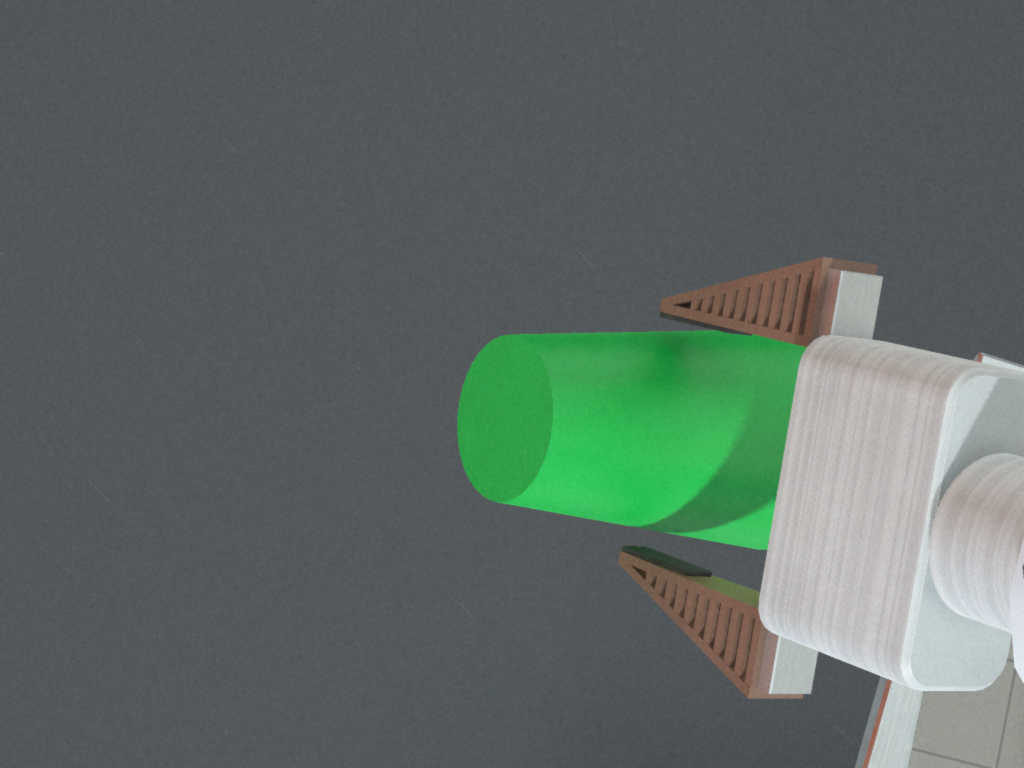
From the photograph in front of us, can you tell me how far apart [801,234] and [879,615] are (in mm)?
1202

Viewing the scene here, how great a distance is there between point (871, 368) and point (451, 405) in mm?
1136

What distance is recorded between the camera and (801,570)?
604mm

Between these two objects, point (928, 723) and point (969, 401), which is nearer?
point (969, 401)

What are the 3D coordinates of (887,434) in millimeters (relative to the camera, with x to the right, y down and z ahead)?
(98, 13, 581)

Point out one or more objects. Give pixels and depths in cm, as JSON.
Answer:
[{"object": "cup", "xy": [633, 428], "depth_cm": 66.2}]

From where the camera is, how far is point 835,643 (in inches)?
23.33

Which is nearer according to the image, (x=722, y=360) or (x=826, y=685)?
(x=722, y=360)

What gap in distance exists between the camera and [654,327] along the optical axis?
5.696 ft

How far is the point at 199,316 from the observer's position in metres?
1.732

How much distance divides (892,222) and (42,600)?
0.723 m

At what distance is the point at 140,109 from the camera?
5.836ft

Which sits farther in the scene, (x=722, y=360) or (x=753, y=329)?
(x=722, y=360)

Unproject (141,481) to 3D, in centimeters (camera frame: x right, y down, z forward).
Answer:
(-28.3, 7.4, 169.5)

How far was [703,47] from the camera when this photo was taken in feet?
5.913

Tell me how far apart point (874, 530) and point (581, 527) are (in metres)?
1.112

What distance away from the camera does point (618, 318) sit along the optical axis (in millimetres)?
1738

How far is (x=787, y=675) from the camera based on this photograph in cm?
63.1
